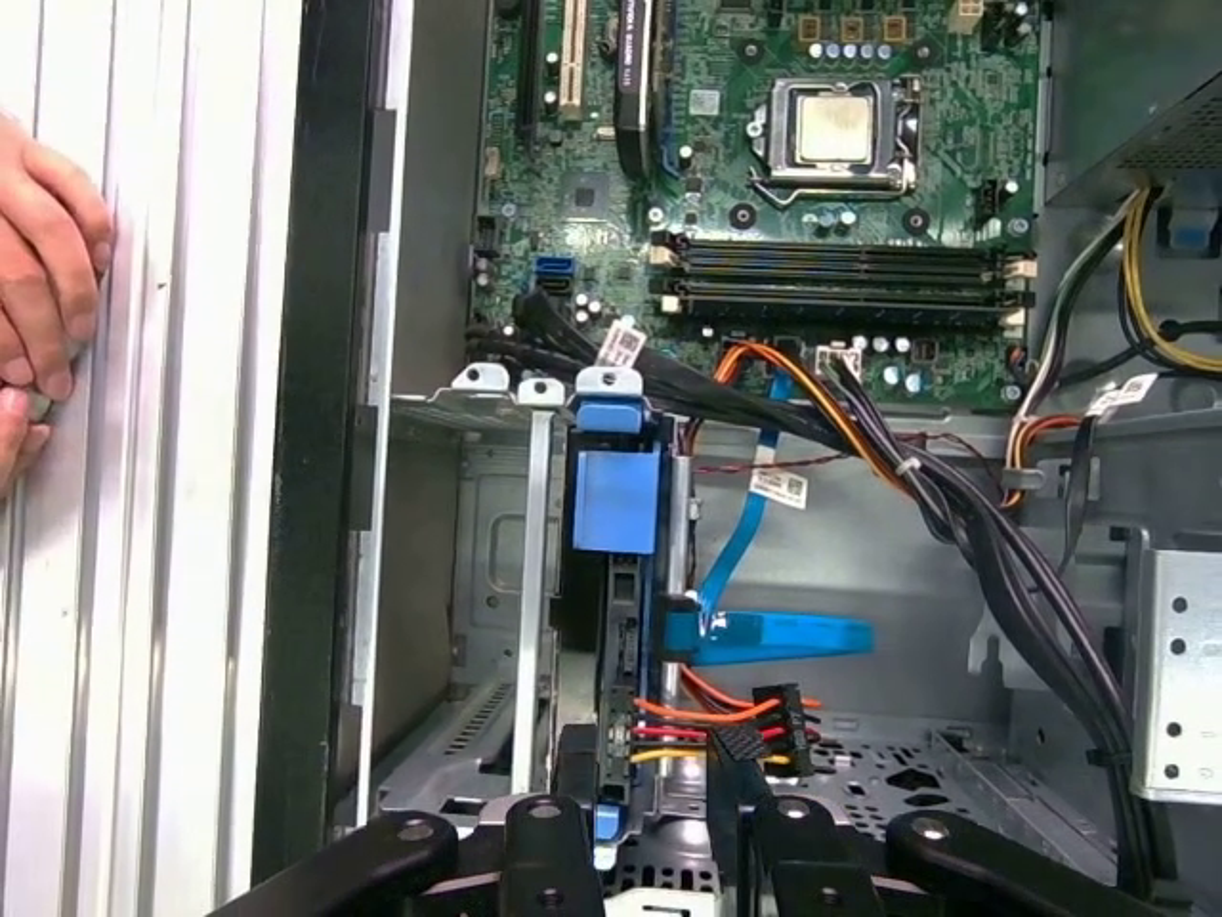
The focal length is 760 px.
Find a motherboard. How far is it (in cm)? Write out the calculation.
Pixel: (799, 176)
Endpoints: (480, 189), (1035, 207)
Size in the image = √((1035 − 480)² + (207 − 189)²) = 555 px
True size ≈ 24.7 cm
Depth = focal length × true size / size in the image = 760 × 24.7 / 555 = 33.8 cm
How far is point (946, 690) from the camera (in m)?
0.344
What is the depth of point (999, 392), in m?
0.328
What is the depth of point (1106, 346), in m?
0.331
